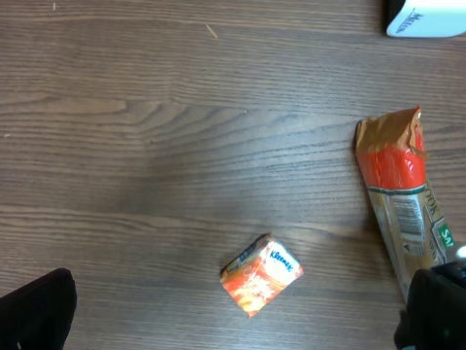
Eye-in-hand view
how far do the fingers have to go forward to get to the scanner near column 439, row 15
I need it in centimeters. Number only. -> 27.0
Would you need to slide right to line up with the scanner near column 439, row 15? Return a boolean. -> true
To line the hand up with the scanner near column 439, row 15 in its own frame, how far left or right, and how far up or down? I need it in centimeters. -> 19.6 to the right / 7.9 up
